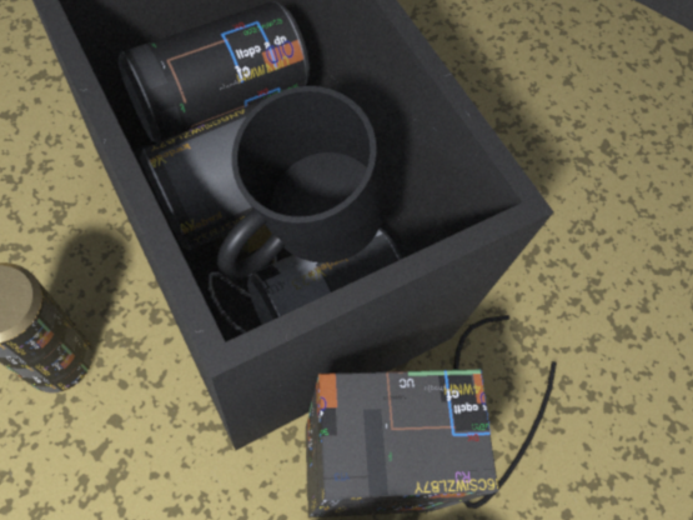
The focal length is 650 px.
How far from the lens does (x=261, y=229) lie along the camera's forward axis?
1.691 feet

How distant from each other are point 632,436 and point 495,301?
0.153 meters

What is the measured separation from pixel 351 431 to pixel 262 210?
0.415 feet

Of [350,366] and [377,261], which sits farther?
[377,261]

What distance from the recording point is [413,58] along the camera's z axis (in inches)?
15.47

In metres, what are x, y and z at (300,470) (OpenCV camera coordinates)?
(-0.035, 0.160, 0.494)

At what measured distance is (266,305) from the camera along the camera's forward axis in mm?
468

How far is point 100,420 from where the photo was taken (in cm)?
49.3

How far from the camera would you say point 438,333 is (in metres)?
0.497

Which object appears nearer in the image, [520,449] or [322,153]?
[322,153]

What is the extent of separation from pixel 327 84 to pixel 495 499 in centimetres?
35.3

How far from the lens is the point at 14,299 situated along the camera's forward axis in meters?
0.389

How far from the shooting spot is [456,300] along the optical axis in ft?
1.394

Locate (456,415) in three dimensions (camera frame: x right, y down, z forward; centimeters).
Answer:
(6.0, 8.5, 35.6)

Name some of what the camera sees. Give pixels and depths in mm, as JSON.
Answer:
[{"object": "box", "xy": [397, 443], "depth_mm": 347}, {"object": "can", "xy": [21, 326], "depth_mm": 385}]

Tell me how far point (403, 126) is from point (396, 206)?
8.3cm

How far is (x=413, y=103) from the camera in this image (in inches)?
16.37

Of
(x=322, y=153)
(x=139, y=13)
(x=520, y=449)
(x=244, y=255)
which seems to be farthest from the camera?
(x=244, y=255)
